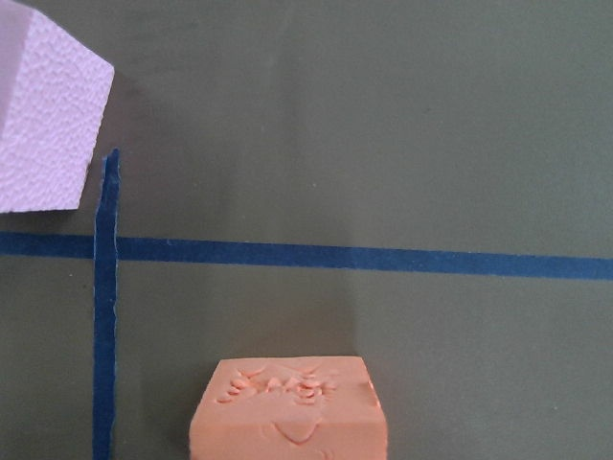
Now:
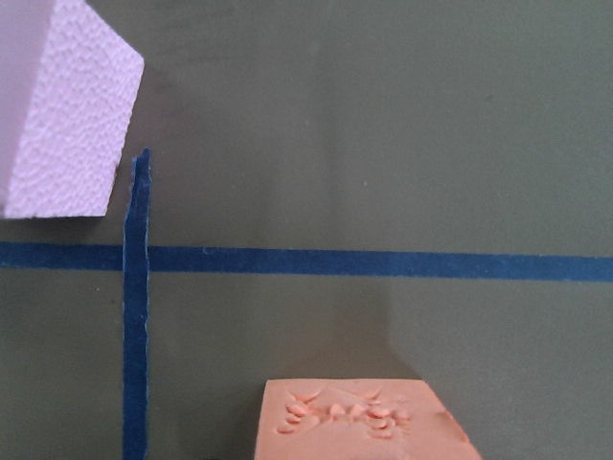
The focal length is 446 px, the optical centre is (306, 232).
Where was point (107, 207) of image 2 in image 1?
[80, 201]
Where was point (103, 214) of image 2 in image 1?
[76, 207]
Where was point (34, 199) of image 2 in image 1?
[10, 196]
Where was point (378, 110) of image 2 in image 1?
[328, 119]
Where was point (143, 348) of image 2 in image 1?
[111, 328]
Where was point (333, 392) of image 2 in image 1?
[276, 368]
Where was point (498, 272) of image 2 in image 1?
[432, 266]
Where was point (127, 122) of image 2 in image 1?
[98, 124]
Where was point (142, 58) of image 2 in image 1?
[112, 67]
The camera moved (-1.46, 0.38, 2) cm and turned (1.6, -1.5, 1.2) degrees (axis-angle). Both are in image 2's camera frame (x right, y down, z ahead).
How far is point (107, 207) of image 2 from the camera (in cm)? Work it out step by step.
In image 1: (80, 201)
Lens distortion: small
With the camera's turn undone = (80, 201) rotated by (-1.6, 1.5, -1.2) degrees = (94, 218)
Parallax in x = 94 − 107 = -13 px
Pixels from centre = 94 − 306 = -212 px
Depth = (focal length × move right − pixels from centre × move ahead) ÷ parallax = (446 × (-1.46) − (-212) × 2) ÷ (-13) = (-651.16 − (-424)) ÷ (-13) = -227.16 ÷ (-13) = 17.5 cm
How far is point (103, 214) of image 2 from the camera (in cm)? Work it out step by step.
In image 1: (76, 207)
Lens distortion: small
With the camera's turn undone = (76, 207) rotated by (-1.6, 1.5, -1.2) degrees = (90, 224)
Parallax in x = 90 − 103 = -13 px
Pixels from centre = 90 − 306 = -216 px
Depth = (focal length × move right − pixels from centre × move ahead) ÷ parallax = (446 × (-1.46) − (-216) × 2) ÷ (-13) = (-651.16 − (-432)) ÷ (-13) = -219.16 ÷ (-13) = 16.9 cm
